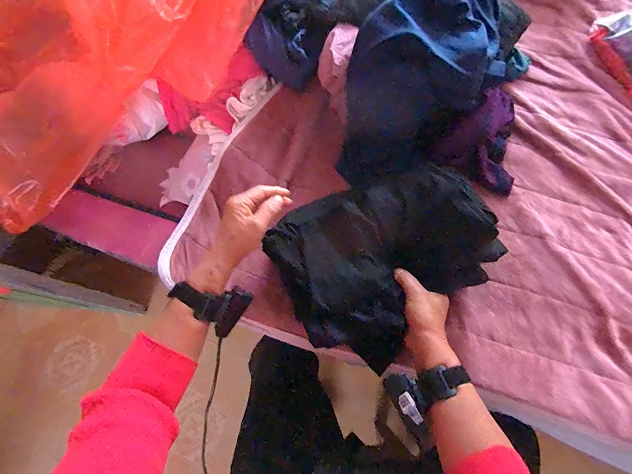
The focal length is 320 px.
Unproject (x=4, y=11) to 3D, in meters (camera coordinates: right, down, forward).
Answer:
(-0.612, -0.442, 0.621)

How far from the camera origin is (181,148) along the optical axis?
0.73 m

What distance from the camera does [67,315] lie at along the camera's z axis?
47.74 inches

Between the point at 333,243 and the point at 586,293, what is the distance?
1.343ft

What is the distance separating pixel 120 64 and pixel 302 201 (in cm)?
40.0

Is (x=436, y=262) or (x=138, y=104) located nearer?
(x=436, y=262)

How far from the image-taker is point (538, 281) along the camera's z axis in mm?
512

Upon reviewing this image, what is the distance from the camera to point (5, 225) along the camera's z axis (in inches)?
22.21

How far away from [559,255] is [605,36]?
0.53 meters

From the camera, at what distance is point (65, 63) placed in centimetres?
59.1

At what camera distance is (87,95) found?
22.62 inches

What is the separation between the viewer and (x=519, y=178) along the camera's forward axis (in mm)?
593

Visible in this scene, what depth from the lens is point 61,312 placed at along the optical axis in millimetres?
1201

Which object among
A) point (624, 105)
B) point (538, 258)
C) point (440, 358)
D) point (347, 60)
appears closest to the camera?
point (440, 358)

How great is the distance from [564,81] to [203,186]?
0.78m

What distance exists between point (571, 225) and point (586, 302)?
135 mm

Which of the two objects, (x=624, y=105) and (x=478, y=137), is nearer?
(x=478, y=137)

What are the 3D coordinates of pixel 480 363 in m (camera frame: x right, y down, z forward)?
(0.246, 0.191, 0.476)

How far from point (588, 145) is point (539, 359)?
0.42m

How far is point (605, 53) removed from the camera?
0.67m

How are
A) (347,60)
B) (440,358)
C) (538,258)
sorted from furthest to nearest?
(347,60)
(538,258)
(440,358)

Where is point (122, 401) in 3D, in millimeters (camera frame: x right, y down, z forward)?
(-200, 170, 328)

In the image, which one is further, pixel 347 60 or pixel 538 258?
pixel 347 60
